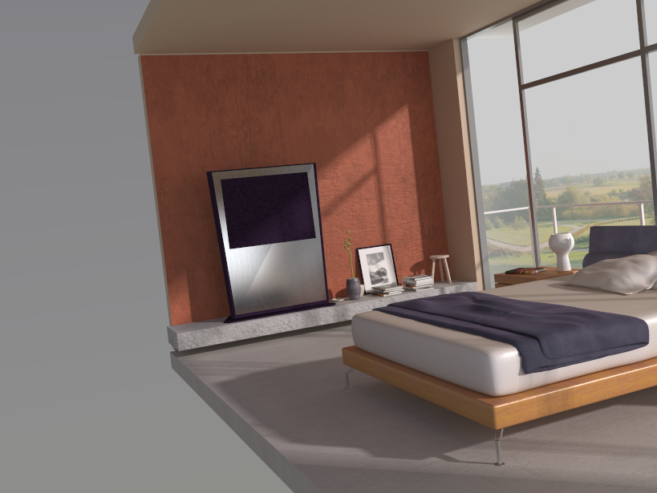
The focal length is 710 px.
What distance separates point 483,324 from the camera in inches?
167

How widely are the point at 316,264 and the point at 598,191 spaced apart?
1855 centimetres

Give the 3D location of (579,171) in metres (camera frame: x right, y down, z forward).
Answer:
(8.54, -2.56, 23.84)

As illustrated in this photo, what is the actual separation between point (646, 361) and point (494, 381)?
1.04m

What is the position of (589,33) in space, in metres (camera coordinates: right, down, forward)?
(8.72, -7.14, 23.32)

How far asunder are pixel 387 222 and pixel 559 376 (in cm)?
493

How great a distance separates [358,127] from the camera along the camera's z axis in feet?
27.7

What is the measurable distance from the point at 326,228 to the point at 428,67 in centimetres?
244

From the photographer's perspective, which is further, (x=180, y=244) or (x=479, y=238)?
(x=479, y=238)

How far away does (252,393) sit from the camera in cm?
558

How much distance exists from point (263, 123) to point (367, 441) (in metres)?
4.67

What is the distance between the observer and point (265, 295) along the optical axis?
298 inches

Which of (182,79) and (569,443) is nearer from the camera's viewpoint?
(569,443)

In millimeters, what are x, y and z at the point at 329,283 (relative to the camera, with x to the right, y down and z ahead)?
(11, 431, 8348)

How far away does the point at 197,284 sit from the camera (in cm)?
777

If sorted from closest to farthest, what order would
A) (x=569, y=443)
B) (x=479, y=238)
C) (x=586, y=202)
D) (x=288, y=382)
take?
(x=569, y=443), (x=288, y=382), (x=479, y=238), (x=586, y=202)

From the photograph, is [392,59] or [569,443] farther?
[392,59]

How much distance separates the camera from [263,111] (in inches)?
315

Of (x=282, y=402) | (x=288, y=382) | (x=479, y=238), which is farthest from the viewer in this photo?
(x=479, y=238)

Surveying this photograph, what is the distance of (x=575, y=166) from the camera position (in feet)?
78.3

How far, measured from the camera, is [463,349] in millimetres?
3882

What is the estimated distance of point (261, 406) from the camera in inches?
205

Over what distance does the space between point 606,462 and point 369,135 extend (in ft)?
18.5
